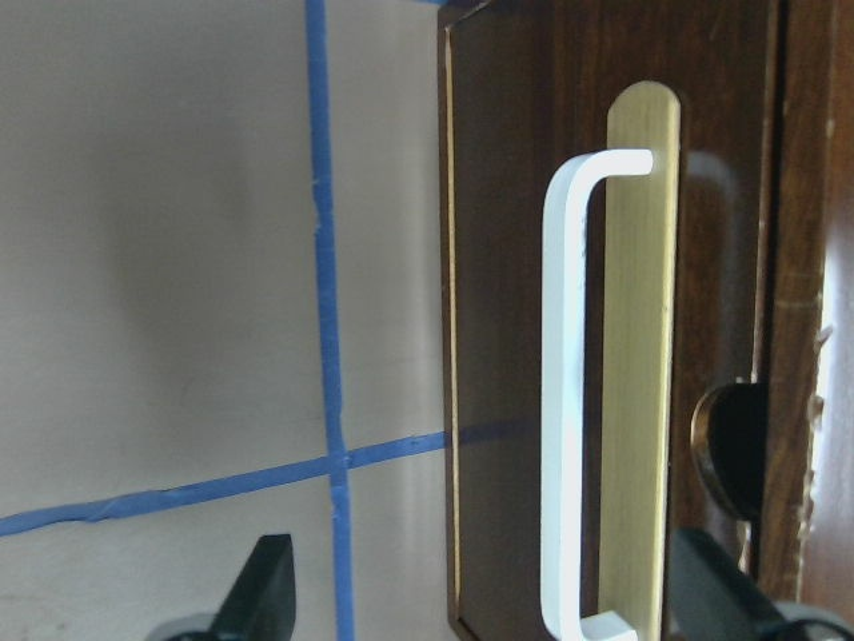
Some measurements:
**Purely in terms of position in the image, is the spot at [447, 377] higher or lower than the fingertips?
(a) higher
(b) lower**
a

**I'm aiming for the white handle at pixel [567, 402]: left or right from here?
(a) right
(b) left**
a

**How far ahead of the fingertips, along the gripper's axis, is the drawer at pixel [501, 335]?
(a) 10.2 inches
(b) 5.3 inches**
b

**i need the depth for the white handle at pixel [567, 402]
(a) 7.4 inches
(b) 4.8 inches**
a

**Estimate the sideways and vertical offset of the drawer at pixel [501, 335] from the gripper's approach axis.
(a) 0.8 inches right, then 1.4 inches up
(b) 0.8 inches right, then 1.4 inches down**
a

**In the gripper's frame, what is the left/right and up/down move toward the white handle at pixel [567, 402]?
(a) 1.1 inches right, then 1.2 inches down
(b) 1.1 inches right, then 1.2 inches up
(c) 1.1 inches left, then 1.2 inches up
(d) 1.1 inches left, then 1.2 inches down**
b

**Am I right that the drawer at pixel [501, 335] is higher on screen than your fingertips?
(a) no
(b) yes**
b

